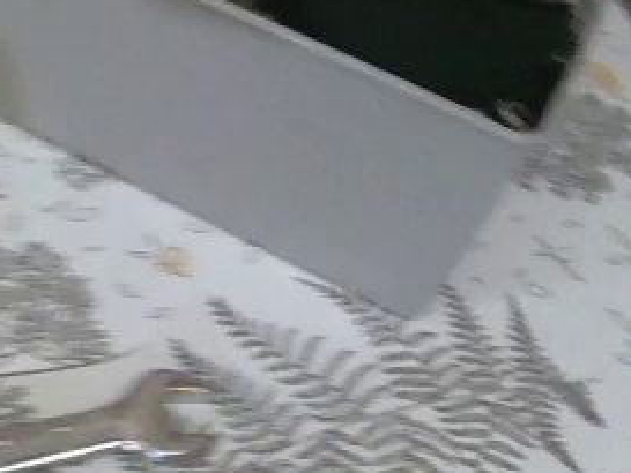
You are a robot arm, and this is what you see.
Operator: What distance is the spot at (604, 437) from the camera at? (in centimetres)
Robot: Approx. 27.1 cm.
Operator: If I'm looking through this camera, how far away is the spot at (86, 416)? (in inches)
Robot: Approx. 9.1 in.
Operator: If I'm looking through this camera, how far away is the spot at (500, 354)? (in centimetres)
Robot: Approx. 28.2 cm.
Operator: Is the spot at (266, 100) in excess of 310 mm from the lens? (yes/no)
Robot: No.
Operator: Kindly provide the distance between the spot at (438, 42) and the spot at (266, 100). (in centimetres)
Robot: Approx. 4.5 cm.
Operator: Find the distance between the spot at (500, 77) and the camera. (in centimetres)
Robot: Approx. 22.9 cm.
